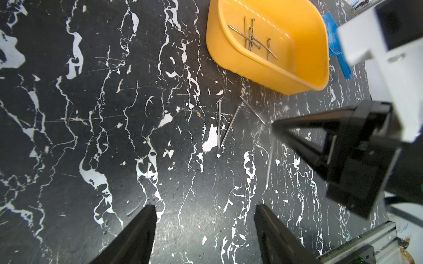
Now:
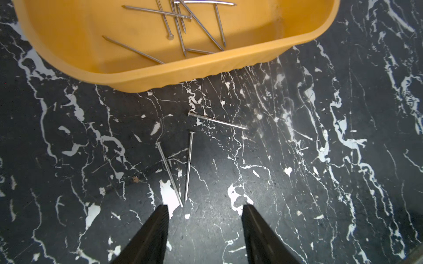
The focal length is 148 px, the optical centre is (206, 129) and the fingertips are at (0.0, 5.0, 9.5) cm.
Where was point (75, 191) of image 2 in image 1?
[162, 99]
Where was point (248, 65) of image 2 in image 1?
[276, 89]
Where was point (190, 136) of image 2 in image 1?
[237, 108]
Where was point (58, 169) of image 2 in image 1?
[159, 79]
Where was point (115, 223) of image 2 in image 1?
[177, 134]
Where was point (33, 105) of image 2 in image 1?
[162, 35]
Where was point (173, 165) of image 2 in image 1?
[222, 119]
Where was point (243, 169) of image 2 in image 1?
[256, 145]
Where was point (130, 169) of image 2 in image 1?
[198, 107]
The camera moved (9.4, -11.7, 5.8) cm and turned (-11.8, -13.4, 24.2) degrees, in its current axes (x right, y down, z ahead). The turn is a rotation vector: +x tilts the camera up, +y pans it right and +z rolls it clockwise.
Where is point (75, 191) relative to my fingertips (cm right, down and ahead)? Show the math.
Match in image 1: (162, 99)
Lens distortion: small
Corrected for the turn = (162, 99) rotated by (11.8, 13.4, -24.2) degrees = (181, 83)
Disparity in y = 83 - 191 = -108 px
Pixels from centre = 83 - 129 = -46 px
Depth = (focal length * move down - pixels from centre * move ahead) / disparity = (148 * (-11.7) - (-46) * 5.8) / (-108) = (-1731.6 - (-266.8)) / (-108) = -1464.8 / (-108) = 13.6 cm
Right of the camera ~ -12.1 cm
Down from the camera ~ 5.3 cm
From the fingertips = (right, down, depth) - fingertips = (-12.1, 5.3, 13.6) - (0.0, 5.0, 9.5) = (-12.1, 0.3, 4.1) cm
Between the fingers? no
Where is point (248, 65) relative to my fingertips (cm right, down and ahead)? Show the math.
Match in image 1: (276, 89)
Lens distortion: small
Corrected for the turn = (276, 89) rotated by (11.8, 13.4, -24.2) degrees = (297, 4)
Disparity in y = 4 - 65 = -61 px
Pixels from centre = 4 - 129 = -125 px
Depth = (focal length * move down - pixels from centre * move ahead) / disparity = (148 * (-11.7) - (-125) * 5.8) / (-61) = (-1731.6 - (-725)) / (-61) = -1006.6 / (-61) = 16.5 cm
Right of the camera ~ 4.7 cm
Down from the camera ~ -6.7 cm
From the fingertips = (right, down, depth) - fingertips = (4.7, -6.7, 16.5) - (0.0, 5.0, 9.5) = (4.7, -11.7, 7.0) cm
Between the fingers? no
